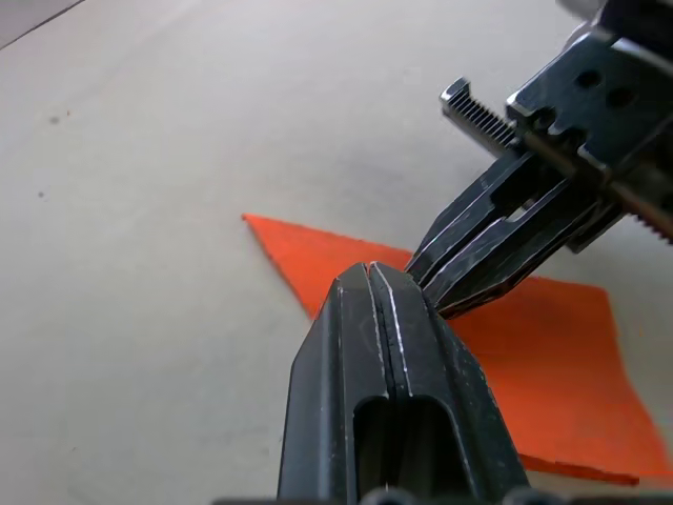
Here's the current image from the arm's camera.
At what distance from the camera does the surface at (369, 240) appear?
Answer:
Looks like 0.153 m.
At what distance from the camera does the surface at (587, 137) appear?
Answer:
Looks like 0.102 m.
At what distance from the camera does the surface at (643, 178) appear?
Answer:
Looks like 0.103 m.
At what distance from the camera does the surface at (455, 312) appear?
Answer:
Looks like 0.123 m.
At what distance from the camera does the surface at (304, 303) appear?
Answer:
Looks like 0.136 m.
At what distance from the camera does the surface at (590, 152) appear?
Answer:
Looks like 0.101 m.
